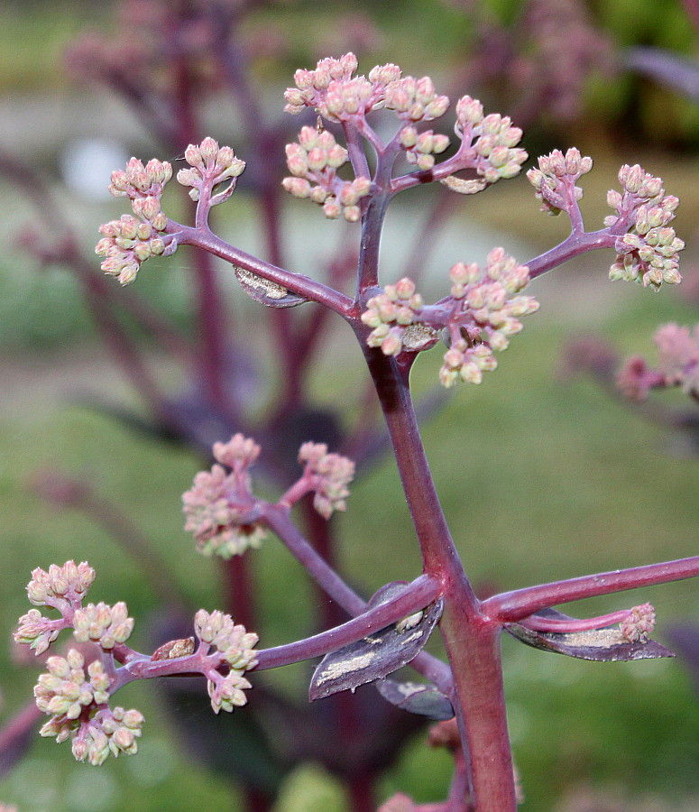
what depth is the thick fleshy stem at (341, 587) at
(in m) Digits only. Answer: 0.290
Where along the depth axis is the flower cluster at (457, 313), counting from the camera? (in m) Digits only. Answer: 0.237
Camera distance of the umbel-like inflorescence at (408, 140)? (in m) Digits only. Answer: 0.240
If I'm looking through this camera, how far away is the red stem segment at (353, 626)? (in m) Digits only. Answer: 0.252
How far into the scene is the leaf with white blotch at (587, 641), counting from the camera? (in m) Digits only. Answer: 0.262
which one closer to camera, point (231, 479) or point (472, 695)? Answer: point (472, 695)
In this picture, how far from the camera is point (633, 643)? (in m) Digits only. Answer: 0.261
